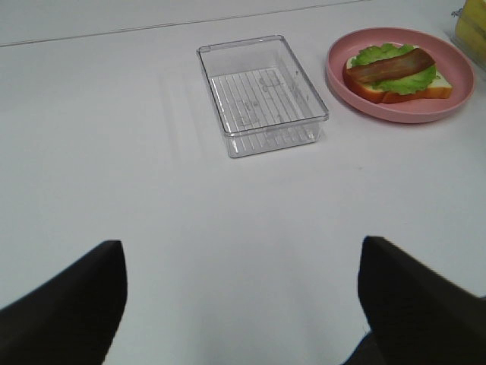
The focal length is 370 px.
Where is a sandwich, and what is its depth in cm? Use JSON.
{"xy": [389, 74], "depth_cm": 53.4}
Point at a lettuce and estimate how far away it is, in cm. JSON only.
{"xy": [411, 84], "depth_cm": 52.8}
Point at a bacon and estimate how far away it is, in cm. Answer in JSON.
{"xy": [408, 64], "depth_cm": 54.4}
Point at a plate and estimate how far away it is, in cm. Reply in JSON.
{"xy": [452, 64], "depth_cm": 57.1}
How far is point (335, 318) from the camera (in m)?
0.347
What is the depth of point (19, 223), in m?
0.413
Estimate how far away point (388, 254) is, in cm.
10.3
